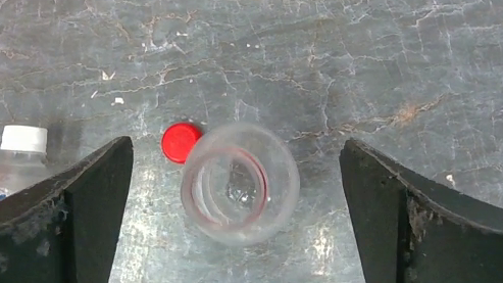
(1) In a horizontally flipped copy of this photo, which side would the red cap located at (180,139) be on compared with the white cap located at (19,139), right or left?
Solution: left
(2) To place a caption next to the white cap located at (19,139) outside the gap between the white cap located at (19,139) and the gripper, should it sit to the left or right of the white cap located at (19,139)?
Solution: left
